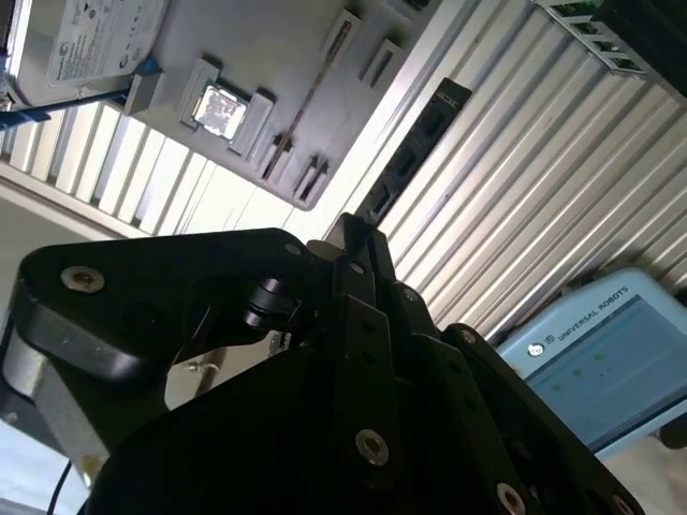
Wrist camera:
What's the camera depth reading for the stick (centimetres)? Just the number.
14.3
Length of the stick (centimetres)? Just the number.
5.5
